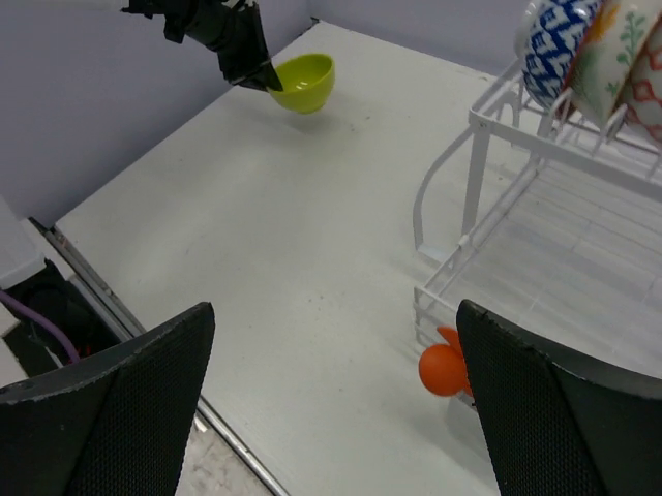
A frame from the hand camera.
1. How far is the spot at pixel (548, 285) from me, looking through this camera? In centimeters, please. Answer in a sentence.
The distance from the camera to the spot at pixel (548, 285) is 48.9 cm.
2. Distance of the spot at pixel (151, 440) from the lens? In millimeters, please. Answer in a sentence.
Relative to the camera, the spot at pixel (151, 440) sits at a depth of 100 mm.
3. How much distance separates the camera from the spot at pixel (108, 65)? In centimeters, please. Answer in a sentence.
The spot at pixel (108, 65) has a depth from the camera of 68.6 cm.
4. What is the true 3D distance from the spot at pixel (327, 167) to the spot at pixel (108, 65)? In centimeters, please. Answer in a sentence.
The Euclidean distance from the spot at pixel (327, 167) to the spot at pixel (108, 65) measures 41.8 cm.
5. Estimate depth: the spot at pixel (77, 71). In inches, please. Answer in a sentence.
The spot at pixel (77, 71) has a depth from the camera of 25.8 in.
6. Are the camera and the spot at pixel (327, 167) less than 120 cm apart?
yep
